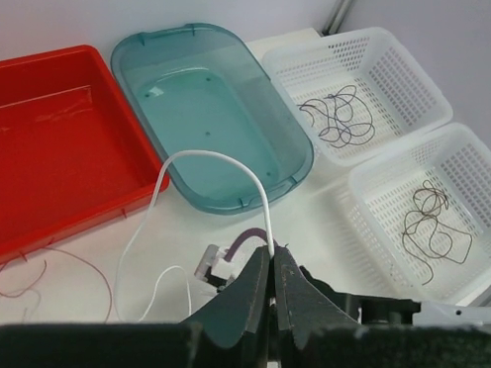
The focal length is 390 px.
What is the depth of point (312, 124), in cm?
79.5
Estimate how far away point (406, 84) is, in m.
0.844
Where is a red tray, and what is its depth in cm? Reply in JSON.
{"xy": [57, 158], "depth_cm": 62.5}
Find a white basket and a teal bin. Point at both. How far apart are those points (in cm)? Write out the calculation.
White basket: at (488, 208), depth ≈ 78.3 cm
Teal bin: at (200, 94), depth ≈ 76.0 cm
Gap across the image ≈ 63.0 cm
Depth gap = 78.3 − 76.0 = 2.3 cm
Total distance = √(gap across the image² + depth gap²) = √(63.0² + 2.3²) = 63.0 cm
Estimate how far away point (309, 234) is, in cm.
69.4
